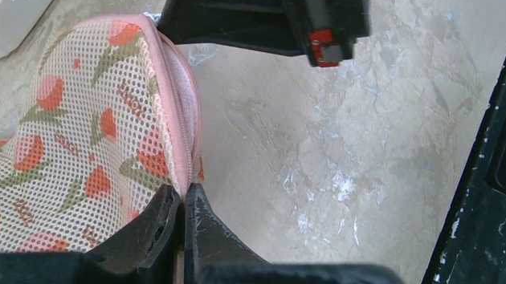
1. What's the spacing between the jaw tips and the fabric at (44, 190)? (in mm) Roughly is fine.
119 millimetres
